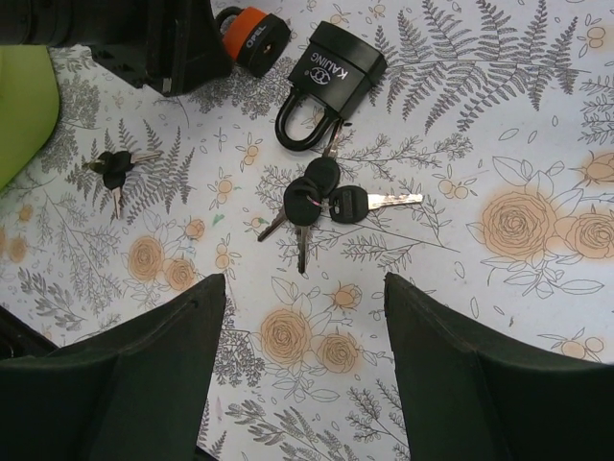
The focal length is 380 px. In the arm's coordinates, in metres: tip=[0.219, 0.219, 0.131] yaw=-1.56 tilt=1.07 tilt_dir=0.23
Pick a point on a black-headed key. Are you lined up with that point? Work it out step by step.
Black-headed key: pixel (350, 204)
Spot straight below the gripper: (369, 287)
Gap right in the image ~ -0.009 m
Gap up in the image ~ 0.057 m
Image right, in the arm's axes = (cos(yaw), sin(yaw)) = (cos(-1.56), sin(-1.56)) = (0.011, -1.000)
Image up, in the arm's axes = (-sin(yaw), cos(yaw)) = (1.000, 0.011)
Move = gap right * image right + gap up * image up = -0.009 * (0.011, -1.000) + 0.057 * (1.000, 0.011) = (0.057, 0.010) m
Target = tip + move = (0.219, 0.219) + (0.057, 0.010) = (0.276, 0.229) m
Distance to move = sqrt(0.057**2 + 0.010**2) = 0.058 m
Lined up (within 0.02 m)? 0.058 >= 0.02, so no
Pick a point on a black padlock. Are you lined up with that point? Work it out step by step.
Black padlock: pixel (338, 69)
Spot straight below the gripper: (369, 287)
Gap right in the image ~ -0.010 m
Gap up in the image ~ 0.146 m
Image right, in the arm's axes = (cos(yaw), sin(yaw)) = (cos(-1.56), sin(-1.56)) = (0.011, -1.000)
Image up, in the arm's axes = (-sin(yaw), cos(yaw)) = (1.000, 0.011)
Move = gap right * image right + gap up * image up = -0.010 * (0.011, -1.000) + 0.146 * (1.000, 0.011) = (0.146, 0.012) m
Target = tip + move = (0.219, 0.219) + (0.146, 0.012) = (0.365, 0.231) m
Distance to move = sqrt(0.146**2 + 0.012**2) = 0.146 m
Lined up (within 0.02 m)? 0.146 >= 0.02, so no
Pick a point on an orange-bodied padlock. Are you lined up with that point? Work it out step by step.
Orange-bodied padlock: pixel (256, 37)
Spot straight below the gripper: (369, 287)
Gap right in the image ~ -0.074 m
Gap up in the image ~ 0.188 m
Image right, in the arm's axes = (cos(yaw), sin(yaw)) = (cos(-1.56), sin(-1.56)) = (0.011, -1.000)
Image up, in the arm's axes = (-sin(yaw), cos(yaw)) = (1.000, 0.011)
Move = gap right * image right + gap up * image up = -0.074 * (0.011, -1.000) + 0.188 * (1.000, 0.011) = (0.187, 0.076) m
Target = tip + move = (0.219, 0.219) + (0.187, 0.076) = (0.406, 0.295) m
Distance to move = sqrt(0.187**2 + 0.076**2) = 0.202 m
Lined up (within 0.02 m)? 0.202 >= 0.02, so no
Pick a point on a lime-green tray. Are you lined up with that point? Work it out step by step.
Lime-green tray: pixel (29, 85)
Spot straight below the gripper: (369, 287)
Gap right in the image ~ -0.304 m
Gap up in the image ~ 0.188 m
Image right, in the arm's axes = (cos(yaw), sin(yaw)) = (cos(-1.56), sin(-1.56)) = (0.011, -1.000)
Image up, in the arm's axes = (-sin(yaw), cos(yaw)) = (1.000, 0.011)
Move = gap right * image right + gap up * image up = -0.304 * (0.011, -1.000) + 0.188 * (1.000, 0.011) = (0.185, 0.306) m
Target = tip + move = (0.219, 0.219) + (0.185, 0.306) = (0.404, 0.525) m
Distance to move = sqrt(0.185**2 + 0.306**2) = 0.358 m
Lined up (within 0.02 m)? 0.358 >= 0.02, so no
